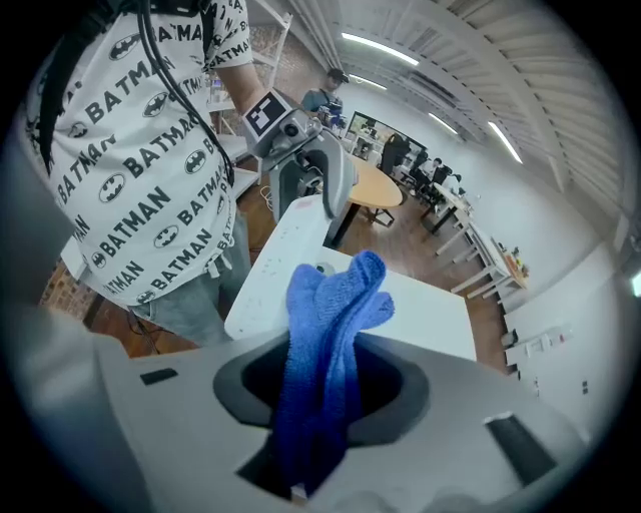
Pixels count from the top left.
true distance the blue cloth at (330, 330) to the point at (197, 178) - 26.0 centimeters.
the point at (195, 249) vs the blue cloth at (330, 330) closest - The blue cloth at (330, 330).
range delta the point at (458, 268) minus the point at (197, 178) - 201.3 centimeters.
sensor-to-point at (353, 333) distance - 8.6 centimeters.
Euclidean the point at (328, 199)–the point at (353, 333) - 13.3 centimeters.
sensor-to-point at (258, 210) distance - 158.6 centimeters.
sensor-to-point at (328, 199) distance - 16.1 centimeters.
